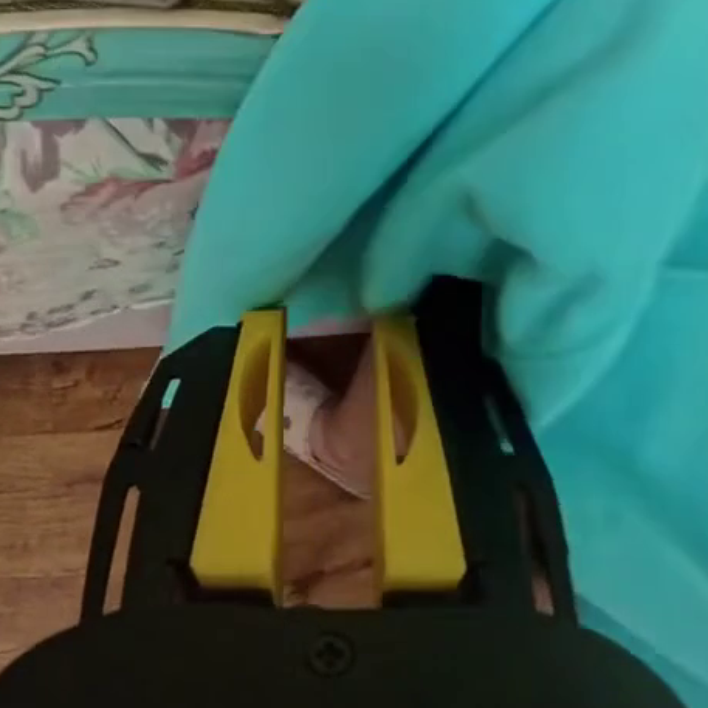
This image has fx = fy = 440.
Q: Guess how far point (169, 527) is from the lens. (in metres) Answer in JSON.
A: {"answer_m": 0.068}
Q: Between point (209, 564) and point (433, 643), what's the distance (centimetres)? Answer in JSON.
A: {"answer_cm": 3.7}
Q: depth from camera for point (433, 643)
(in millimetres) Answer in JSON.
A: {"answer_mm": 50}
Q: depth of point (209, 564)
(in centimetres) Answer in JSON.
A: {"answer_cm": 6.4}
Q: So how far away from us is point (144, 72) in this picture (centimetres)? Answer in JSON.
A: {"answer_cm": 13.2}
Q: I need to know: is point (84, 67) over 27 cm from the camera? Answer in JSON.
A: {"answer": false}
